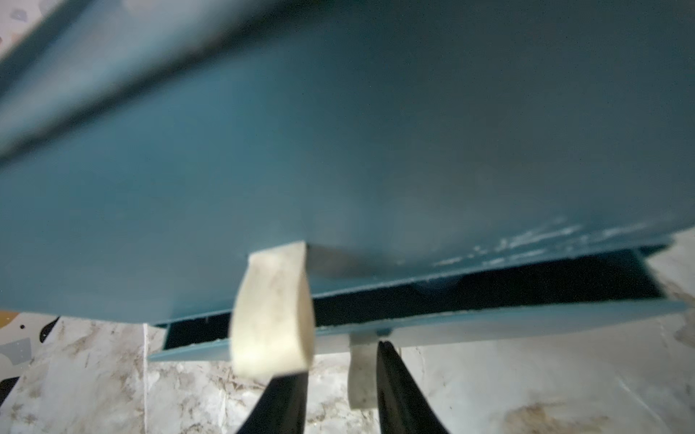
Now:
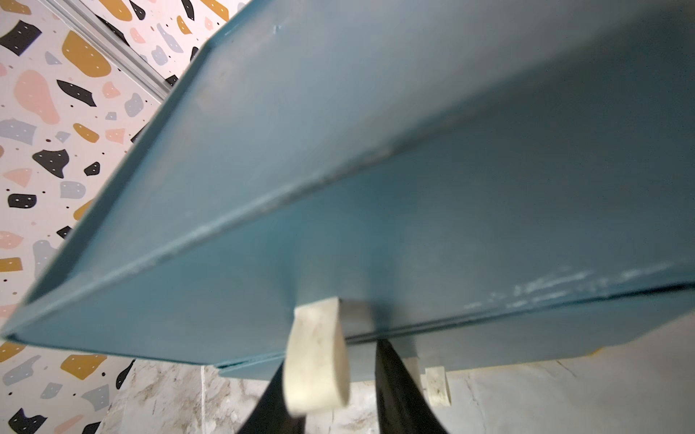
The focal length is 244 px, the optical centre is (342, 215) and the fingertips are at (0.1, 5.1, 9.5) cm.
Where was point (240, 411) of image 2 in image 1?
[187, 363]
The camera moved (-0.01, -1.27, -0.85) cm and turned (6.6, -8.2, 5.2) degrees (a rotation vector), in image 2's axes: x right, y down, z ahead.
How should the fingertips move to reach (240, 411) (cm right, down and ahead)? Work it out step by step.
In image 1: (187, 363)
Lens distortion: small
Corrected for the turn = (187, 363) rotated by (-6.6, 8.2, -5.2) degrees = (237, 404)
Shift in y = 404 - 411 = -7 px, too small to triangulate
Estimated depth ≈ 27.4 cm
Right of the camera ≈ -11.5 cm
Down from the camera ≈ 20.6 cm
Offset = (right, down, depth) - fingertips = (-11.5, 20.6, 27.4) - (0.1, 5.1, 9.5) = (-11.6, 15.5, 17.9) cm
Would closing now pinch that exact spot? no
